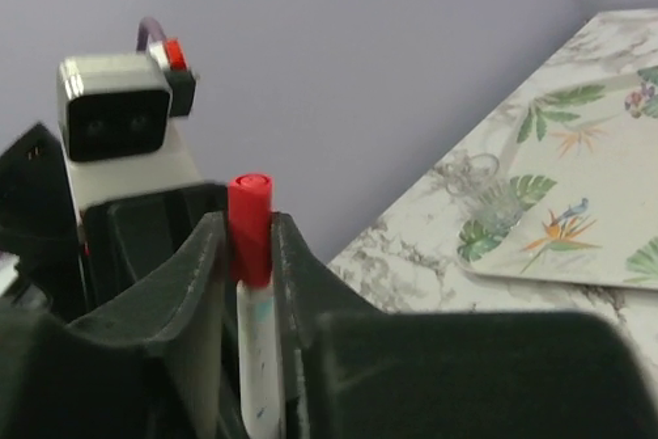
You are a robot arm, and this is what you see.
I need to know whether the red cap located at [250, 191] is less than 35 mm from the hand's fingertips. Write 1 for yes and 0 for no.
1

